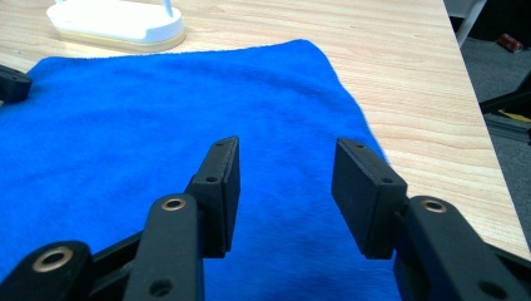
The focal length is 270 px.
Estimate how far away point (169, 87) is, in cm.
24.6
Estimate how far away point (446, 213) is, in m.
0.064
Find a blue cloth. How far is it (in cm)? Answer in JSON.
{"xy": [155, 105], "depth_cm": 22.8}
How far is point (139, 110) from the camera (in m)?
0.224
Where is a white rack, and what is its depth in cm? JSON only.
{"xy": [118, 25], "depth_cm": 31.3}
